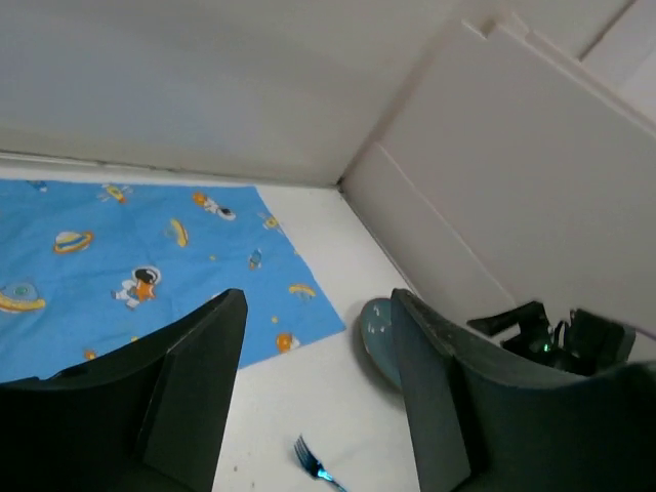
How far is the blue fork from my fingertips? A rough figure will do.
17 inches
